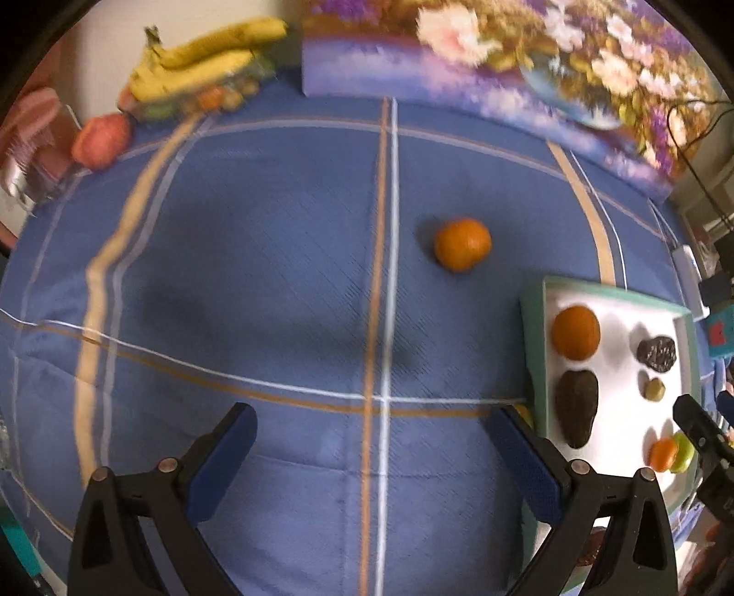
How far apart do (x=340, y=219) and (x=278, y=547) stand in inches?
8.35

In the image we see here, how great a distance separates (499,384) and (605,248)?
18.6 centimetres

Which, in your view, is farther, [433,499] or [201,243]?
[201,243]

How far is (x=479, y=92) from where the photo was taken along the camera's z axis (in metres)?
0.21

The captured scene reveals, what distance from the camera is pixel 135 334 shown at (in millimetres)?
145

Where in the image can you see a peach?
[101,140]

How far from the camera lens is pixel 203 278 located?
0.525 ft

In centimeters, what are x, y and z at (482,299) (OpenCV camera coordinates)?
(7.2, -1.5, 17.2)

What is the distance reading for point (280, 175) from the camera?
0.19 meters

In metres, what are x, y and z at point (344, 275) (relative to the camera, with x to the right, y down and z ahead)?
(-0.016, -0.029, 0.168)

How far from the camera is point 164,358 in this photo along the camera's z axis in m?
0.14

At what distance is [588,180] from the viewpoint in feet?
0.75

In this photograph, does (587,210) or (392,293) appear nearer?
(392,293)

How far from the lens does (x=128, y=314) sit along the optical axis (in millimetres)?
148

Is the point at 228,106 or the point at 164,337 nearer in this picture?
the point at 164,337

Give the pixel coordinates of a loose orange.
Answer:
(462, 244)

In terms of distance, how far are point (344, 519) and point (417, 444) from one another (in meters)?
0.06

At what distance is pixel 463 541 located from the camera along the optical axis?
130 mm

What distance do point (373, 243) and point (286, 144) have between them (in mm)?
126
